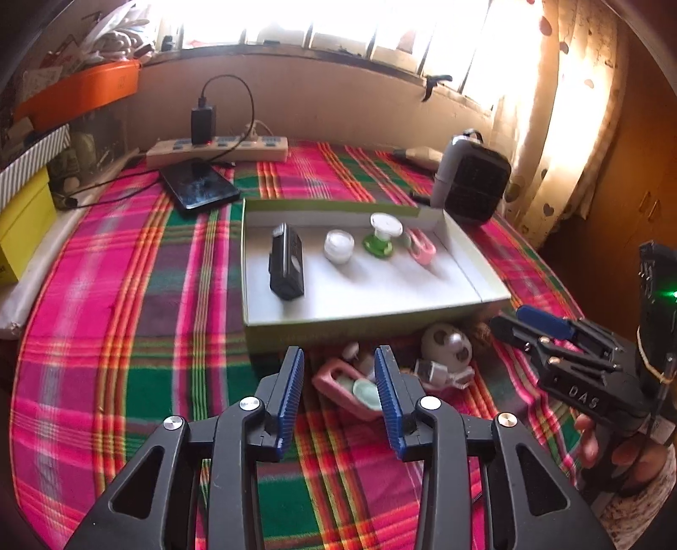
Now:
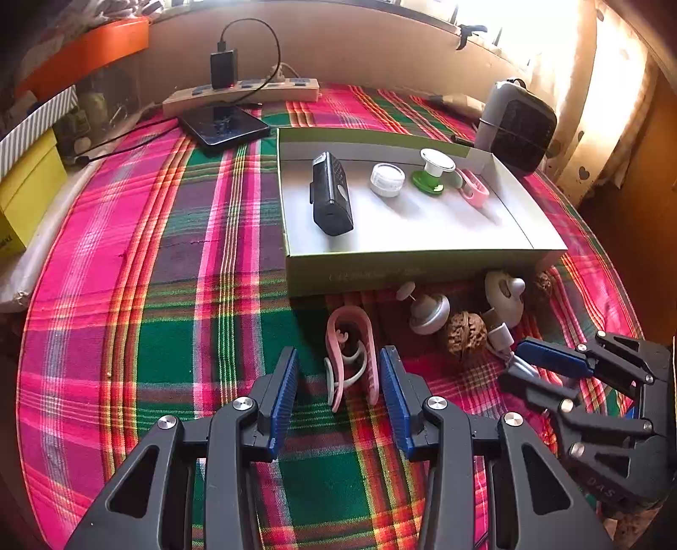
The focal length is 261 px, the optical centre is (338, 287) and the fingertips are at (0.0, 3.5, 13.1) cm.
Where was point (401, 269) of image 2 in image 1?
[346, 331]
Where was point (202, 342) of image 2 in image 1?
[180, 387]
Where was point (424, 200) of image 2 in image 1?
[373, 263]
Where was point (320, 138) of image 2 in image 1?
[282, 208]
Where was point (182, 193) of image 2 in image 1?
[162, 254]
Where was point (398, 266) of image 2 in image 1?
[343, 329]
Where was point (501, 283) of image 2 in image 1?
[437, 338]
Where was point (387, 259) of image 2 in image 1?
[332, 324]
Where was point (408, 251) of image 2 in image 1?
[350, 318]
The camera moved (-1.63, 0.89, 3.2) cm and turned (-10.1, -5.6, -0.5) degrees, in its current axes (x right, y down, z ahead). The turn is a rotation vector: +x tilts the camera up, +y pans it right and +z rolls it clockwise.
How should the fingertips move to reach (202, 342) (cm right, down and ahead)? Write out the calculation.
Match in image 1: (180, 387)
Lens distortion: too large to triangulate
Estimated depth ≈ 12.3 cm
Right of the camera ≈ -7.2 cm
Down from the camera ≈ 2.9 cm
From the fingertips = (right, down, depth) − fingertips = (-7.2, 2.9, 12.3) − (0.0, 3.5, 13.1) = (-7.2, -0.6, -0.8) cm
Would the fingertips close on that exact spot? no
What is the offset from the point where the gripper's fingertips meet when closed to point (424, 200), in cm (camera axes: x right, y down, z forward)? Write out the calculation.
Match in image 1: (373, 263)
Lens distortion: too large to triangulate
Estimated depth ≈ 21.1 cm
Right of the camera ≈ 7.5 cm
Down from the camera ≈ -7.6 cm
From the fingertips = (right, down, depth) − fingertips = (7.5, -7.6, 21.1) − (0.0, 3.5, 13.1) = (7.5, -11.1, 8.0) cm
Would the fingertips close on that exact spot? no
